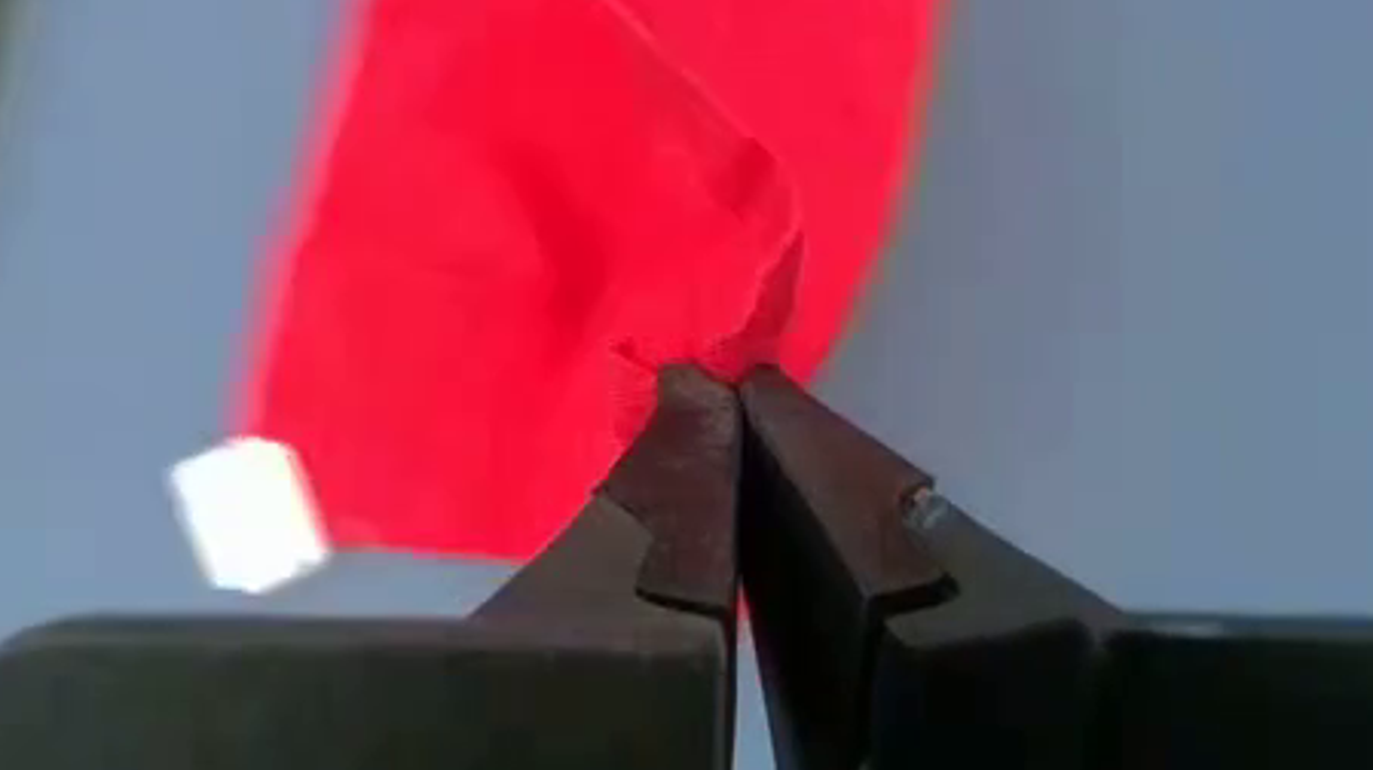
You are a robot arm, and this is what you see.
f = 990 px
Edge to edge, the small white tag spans 0.053m.
